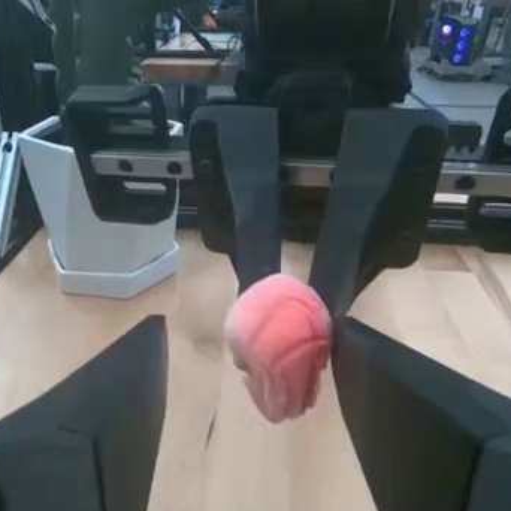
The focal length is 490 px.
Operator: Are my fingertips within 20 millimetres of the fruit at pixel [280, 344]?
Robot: yes
